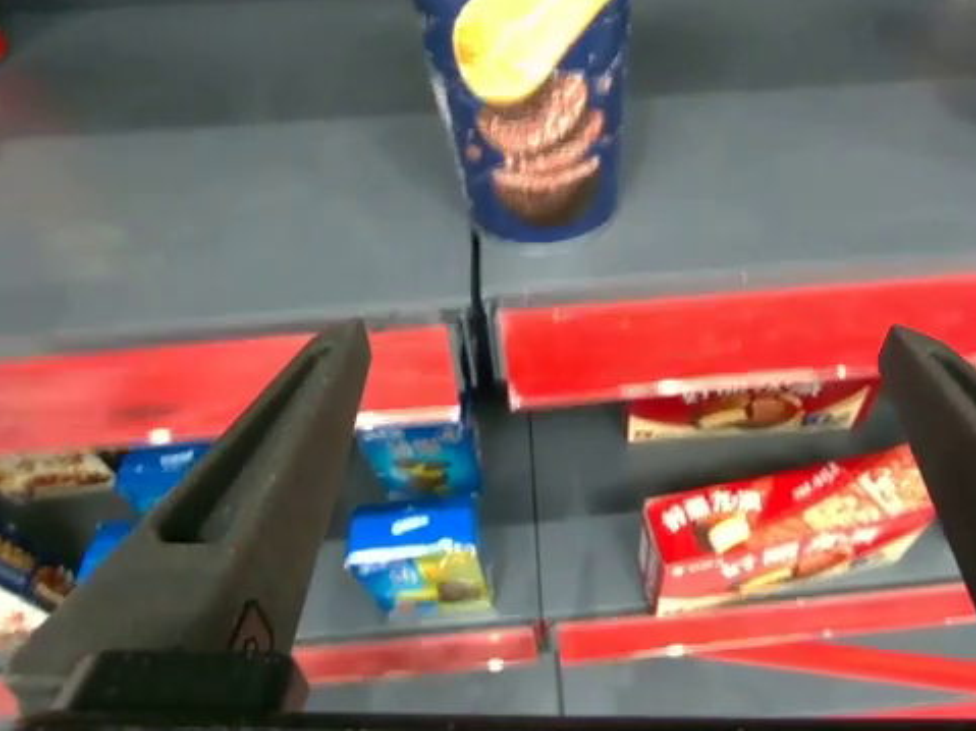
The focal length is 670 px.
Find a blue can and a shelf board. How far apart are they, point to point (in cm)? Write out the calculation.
Blue can: pixel (536, 137), depth ≈ 23.5 cm
Shelf board: pixel (198, 184), depth ≈ 30.4 cm
Offset across the image ≈ 15.9 cm
Depth offset = 30.4 - 23.5 = 6.9 cm
Total distance = sqrt(offset across the image^2 + depth offset^2) = sqrt(15.9^2 + 6.9^2) = 17.3 cm
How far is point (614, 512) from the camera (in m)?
0.618
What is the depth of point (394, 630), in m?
0.540
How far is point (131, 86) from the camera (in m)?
0.356
